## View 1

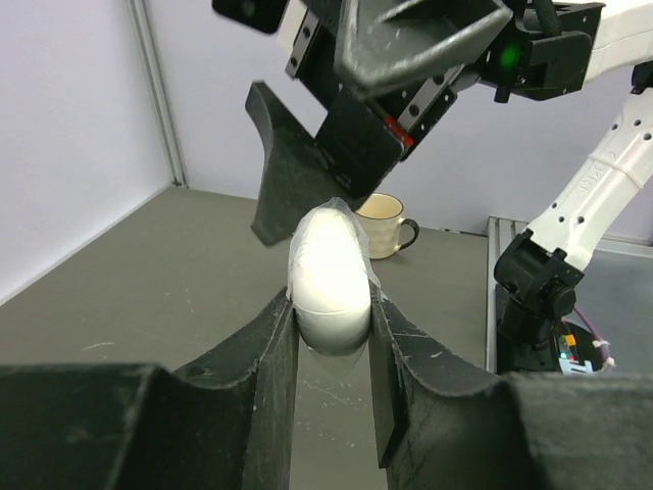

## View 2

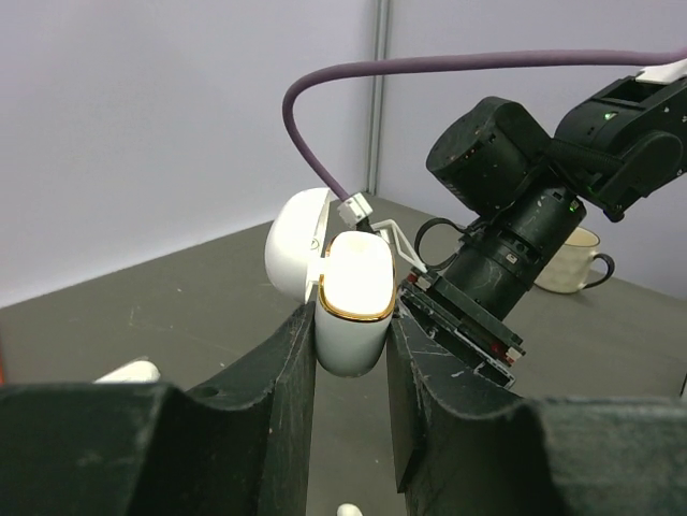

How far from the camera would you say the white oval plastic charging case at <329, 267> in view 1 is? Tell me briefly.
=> 11.9 cm from the camera.
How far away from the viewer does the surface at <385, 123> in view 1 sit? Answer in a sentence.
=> It's about 20.7 cm away.
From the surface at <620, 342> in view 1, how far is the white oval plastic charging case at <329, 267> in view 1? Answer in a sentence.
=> The distance is about 59.9 cm.
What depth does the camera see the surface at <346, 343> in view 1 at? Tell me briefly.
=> Depth: 11.9 cm.
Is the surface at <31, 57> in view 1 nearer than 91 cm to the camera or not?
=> Yep
